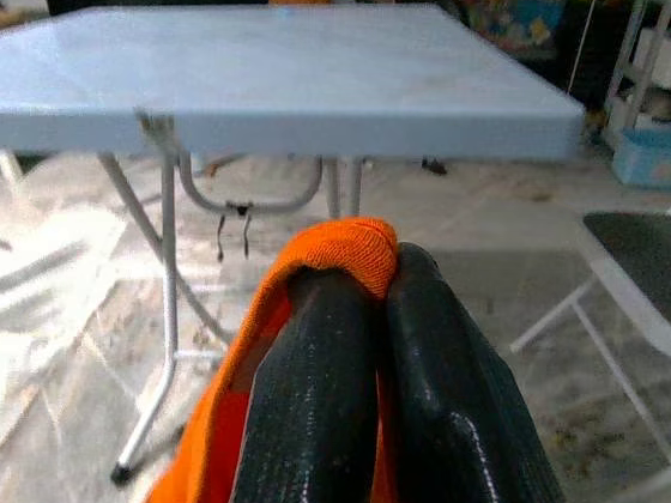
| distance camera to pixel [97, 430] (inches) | 38.2 |
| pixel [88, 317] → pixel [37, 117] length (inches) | 36.8 |
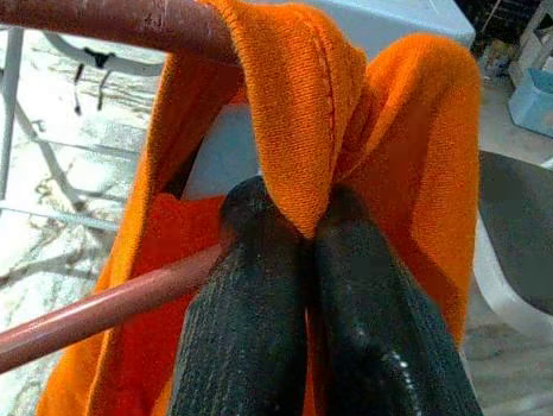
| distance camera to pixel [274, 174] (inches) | 3.0 |
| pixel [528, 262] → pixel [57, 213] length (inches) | 34.4 |
